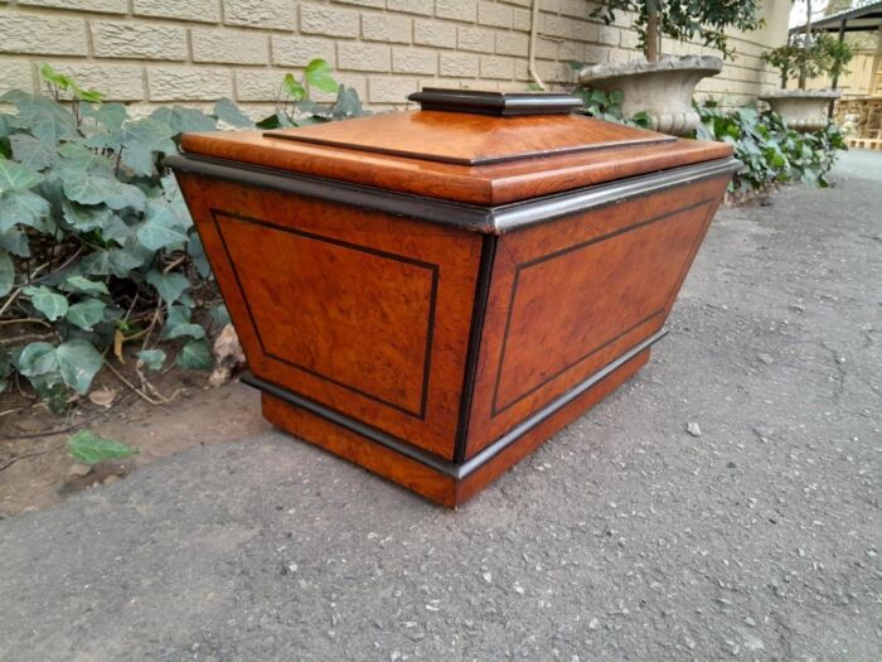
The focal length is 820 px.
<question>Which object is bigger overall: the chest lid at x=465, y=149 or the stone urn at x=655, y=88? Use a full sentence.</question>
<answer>Out of the chest lid at x=465, y=149 and the stone urn at x=655, y=88, the one that is bigger in person is the chest lid.</answer>
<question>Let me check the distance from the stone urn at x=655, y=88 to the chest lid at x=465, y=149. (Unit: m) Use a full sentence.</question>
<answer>The estimated distance from the chest lid at x=465, y=149 to the stone urn at x=655, y=88 is 2.31 m.</answer>
